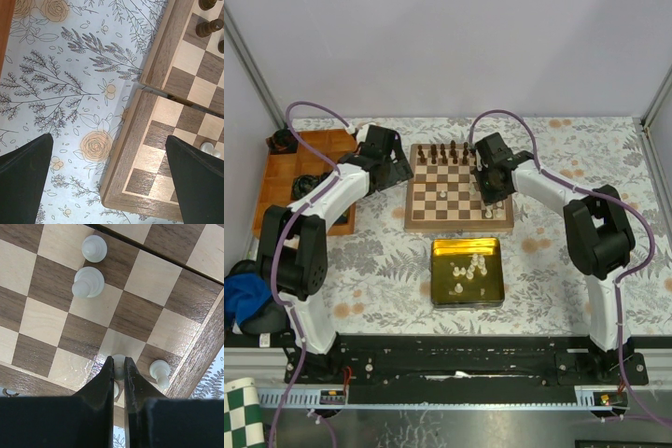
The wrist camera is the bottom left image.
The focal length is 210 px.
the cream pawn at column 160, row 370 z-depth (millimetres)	154
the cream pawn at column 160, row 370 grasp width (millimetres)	14
